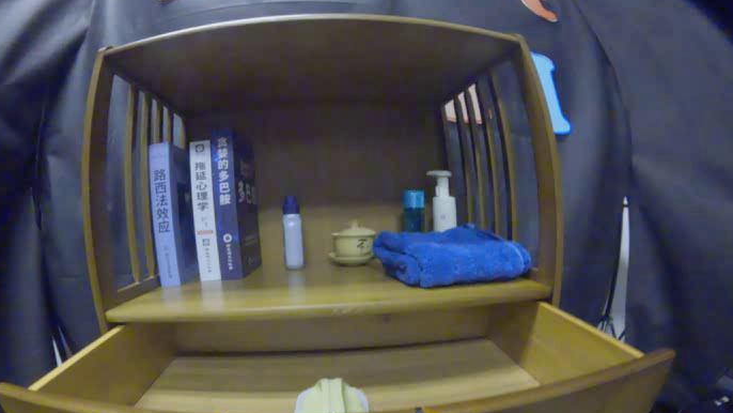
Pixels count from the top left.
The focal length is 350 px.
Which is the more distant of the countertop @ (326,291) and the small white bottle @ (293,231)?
the small white bottle

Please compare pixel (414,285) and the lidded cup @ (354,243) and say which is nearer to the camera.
pixel (414,285)

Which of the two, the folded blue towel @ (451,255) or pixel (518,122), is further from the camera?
pixel (518,122)

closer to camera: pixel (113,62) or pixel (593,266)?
pixel (113,62)

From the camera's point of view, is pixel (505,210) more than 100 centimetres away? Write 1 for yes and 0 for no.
0

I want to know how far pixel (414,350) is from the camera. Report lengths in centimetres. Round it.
approx. 45 centimetres

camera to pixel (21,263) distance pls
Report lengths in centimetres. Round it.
approx. 44 centimetres

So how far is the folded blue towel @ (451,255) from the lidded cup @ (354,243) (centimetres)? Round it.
approx. 22 centimetres

